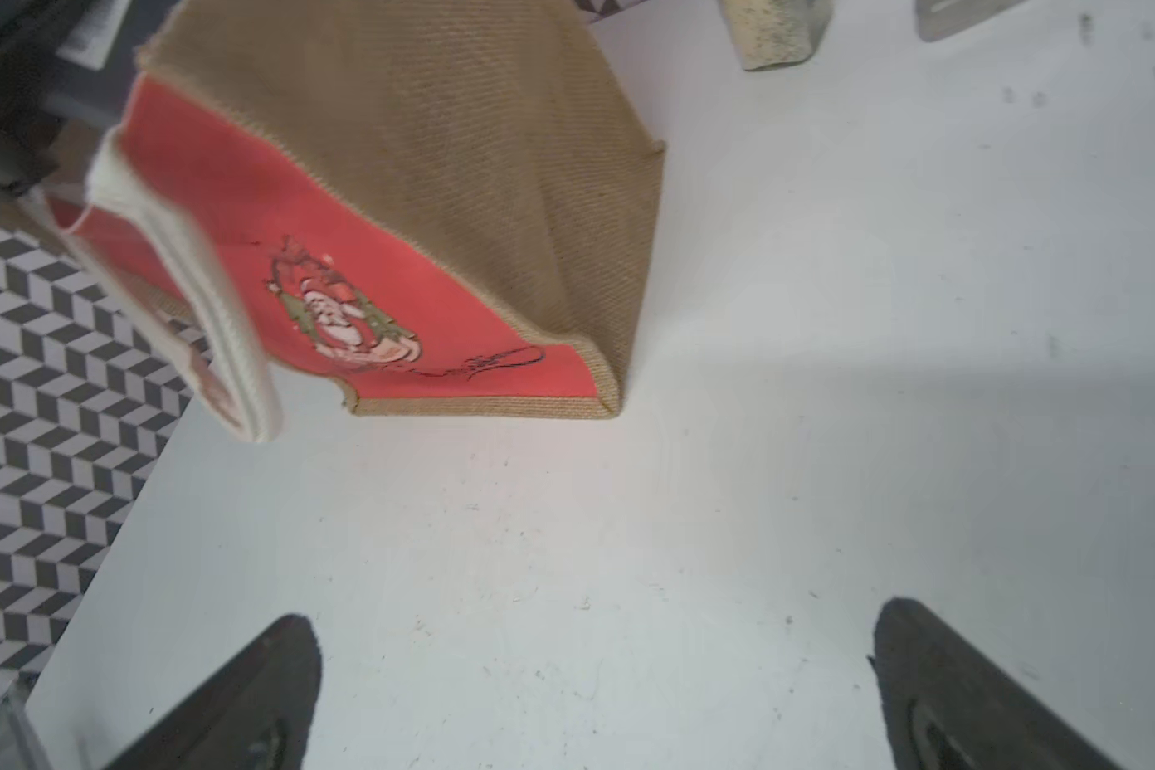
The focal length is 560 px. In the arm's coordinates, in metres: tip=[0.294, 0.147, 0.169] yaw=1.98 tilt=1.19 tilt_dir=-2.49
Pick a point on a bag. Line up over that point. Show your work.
Bag: at (378, 169)
Going straight down, the gripper lands at: (767, 713)
Offset right in the image ≈ -0.060 m
Offset up in the image ≈ 0.138 m
Image right, in the arm's axes = (cos(yaw), sin(yaw)) = (cos(1.98), sin(1.98)) = (-0.398, 0.917)
Image up, in the arm's axes = (-sin(yaw), cos(yaw)) = (-0.917, -0.398)
Move = offset right * image right + offset up * image up = -0.060 * (-0.398, 0.917) + 0.138 * (-0.917, -0.398) = (-0.103, -0.110) m
Target = tip + move = (0.294, 0.147) + (-0.103, -0.110) = (0.191, 0.037) m
Length of the move = sqrt((-0.103)^2 + (-0.110)^2) = 0.151 m
Lined up to begin with (within 0.02 m)? 0.151 >= 0.02, so no
